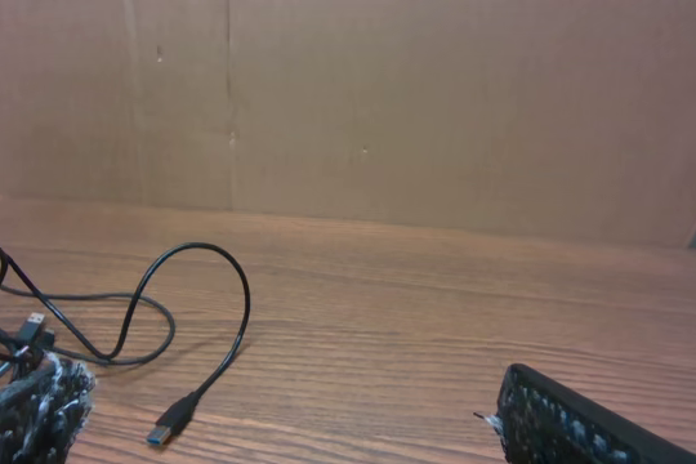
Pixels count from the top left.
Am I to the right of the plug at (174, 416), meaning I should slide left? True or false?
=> True.
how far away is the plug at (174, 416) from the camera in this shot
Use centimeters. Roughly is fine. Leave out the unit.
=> 30
